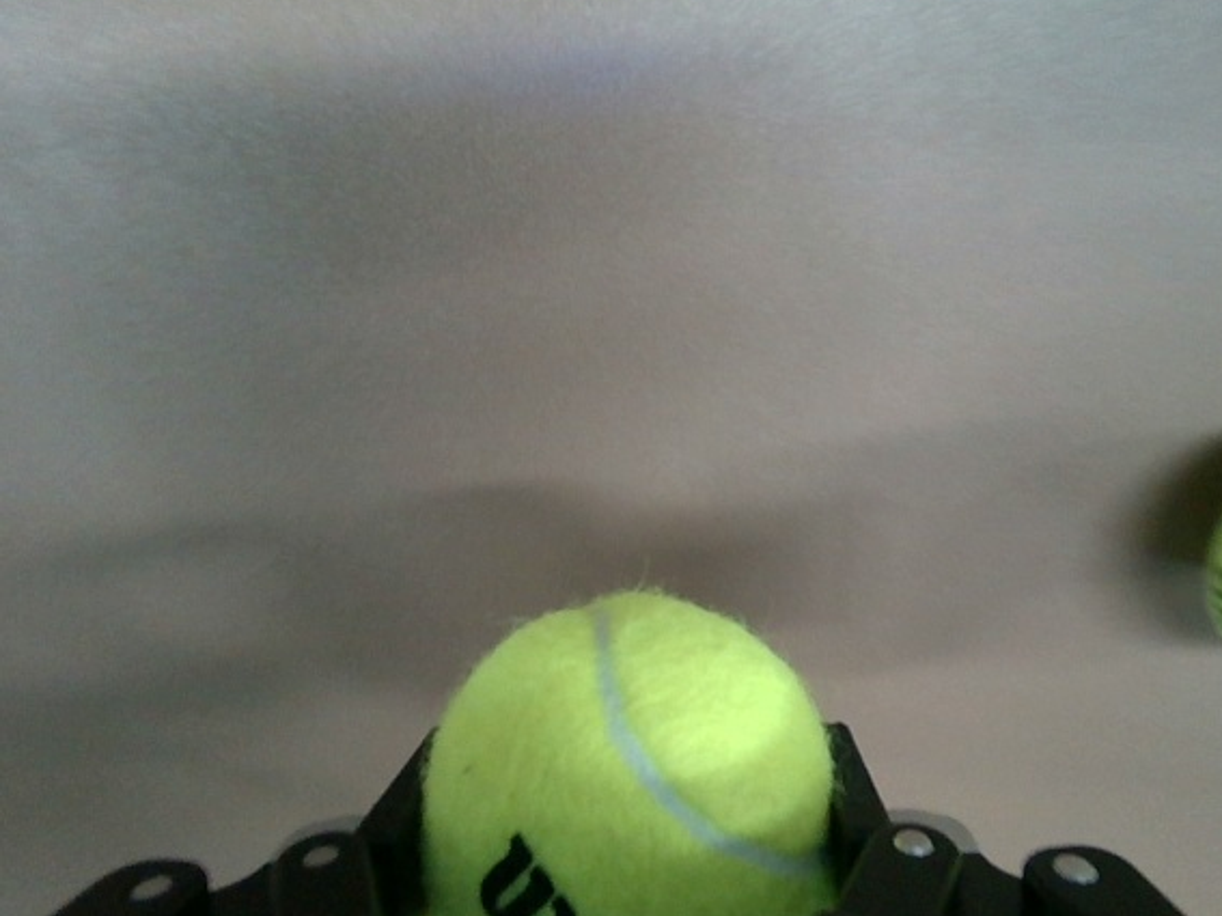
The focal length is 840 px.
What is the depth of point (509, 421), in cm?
19.0
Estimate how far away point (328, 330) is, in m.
0.179
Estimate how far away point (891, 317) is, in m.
0.185
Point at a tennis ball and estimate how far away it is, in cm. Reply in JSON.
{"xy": [630, 774], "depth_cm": 10.9}
